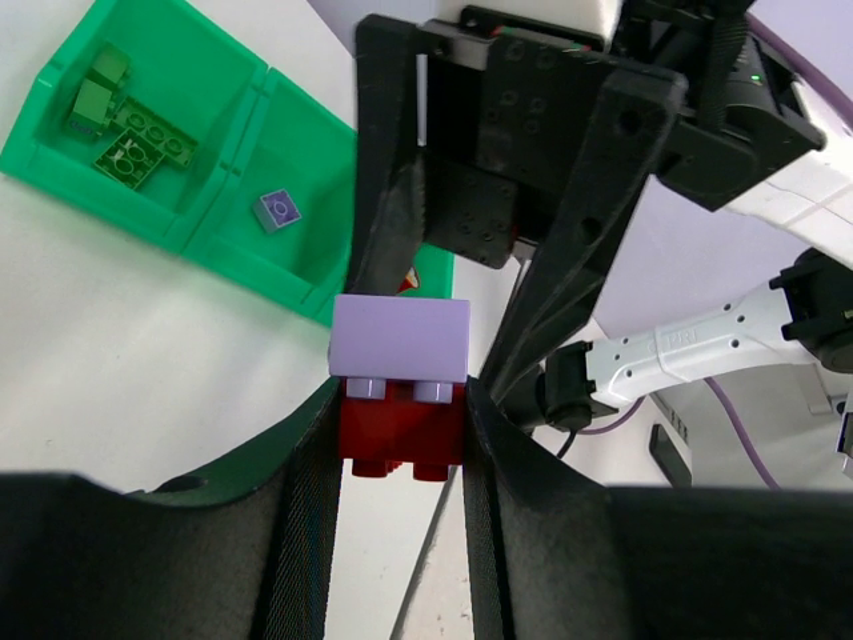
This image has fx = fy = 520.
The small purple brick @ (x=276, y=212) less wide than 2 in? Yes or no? Yes
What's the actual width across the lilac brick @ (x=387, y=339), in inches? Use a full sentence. From the image, the width of the lilac brick @ (x=387, y=339) is estimated at 0.7 in.
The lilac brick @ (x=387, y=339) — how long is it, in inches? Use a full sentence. The object referred to as the lilac brick @ (x=387, y=339) is roughly 1.2 in long.
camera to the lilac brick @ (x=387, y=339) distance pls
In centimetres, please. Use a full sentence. The range from the camera to the lilac brick @ (x=387, y=339) is 11.7 cm.
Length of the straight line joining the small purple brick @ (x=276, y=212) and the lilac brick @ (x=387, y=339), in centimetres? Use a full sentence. The small purple brick @ (x=276, y=212) and the lilac brick @ (x=387, y=339) sit about 39.4 cm from each other.
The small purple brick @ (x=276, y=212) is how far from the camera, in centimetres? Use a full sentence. The depth of the small purple brick @ (x=276, y=212) is 47.5 cm.
